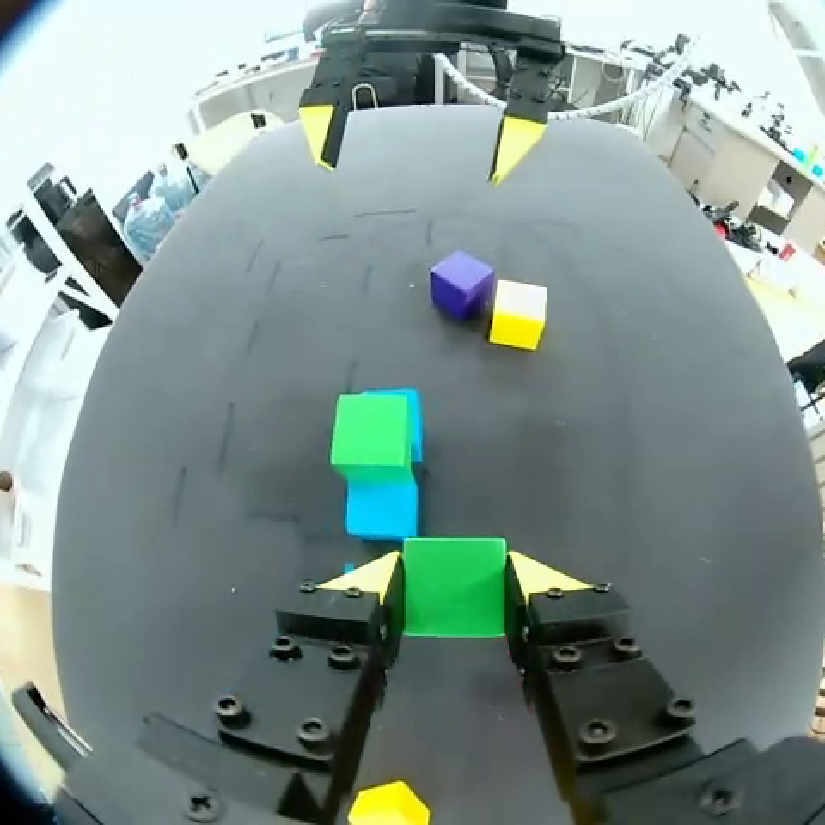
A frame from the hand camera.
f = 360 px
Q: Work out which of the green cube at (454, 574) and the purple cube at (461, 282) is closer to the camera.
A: the green cube
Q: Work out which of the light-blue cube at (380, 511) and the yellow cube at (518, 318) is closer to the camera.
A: the light-blue cube
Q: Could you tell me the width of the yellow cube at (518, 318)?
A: 3.0 cm
